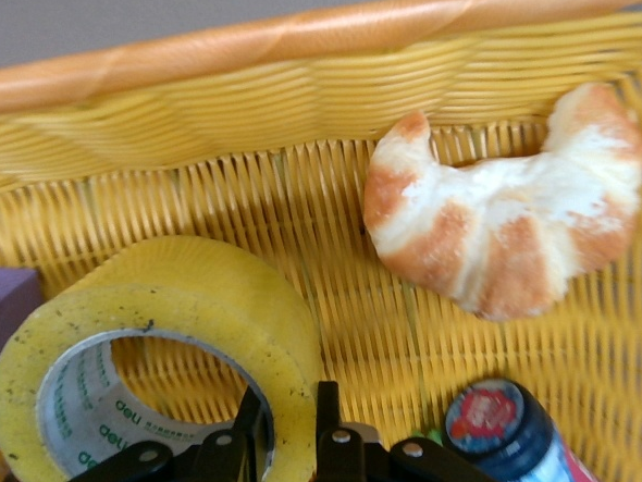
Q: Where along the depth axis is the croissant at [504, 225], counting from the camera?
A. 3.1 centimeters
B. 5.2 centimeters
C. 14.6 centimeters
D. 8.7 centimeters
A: C.
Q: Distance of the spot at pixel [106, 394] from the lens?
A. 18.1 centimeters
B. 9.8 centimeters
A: A.
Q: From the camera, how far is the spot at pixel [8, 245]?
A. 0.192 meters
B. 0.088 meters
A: A.
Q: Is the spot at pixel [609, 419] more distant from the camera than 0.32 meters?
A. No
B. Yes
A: A.
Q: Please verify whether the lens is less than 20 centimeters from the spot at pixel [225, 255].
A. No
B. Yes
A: B.
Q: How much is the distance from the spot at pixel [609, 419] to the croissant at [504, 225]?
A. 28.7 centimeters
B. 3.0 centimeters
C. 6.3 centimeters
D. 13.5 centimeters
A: D.
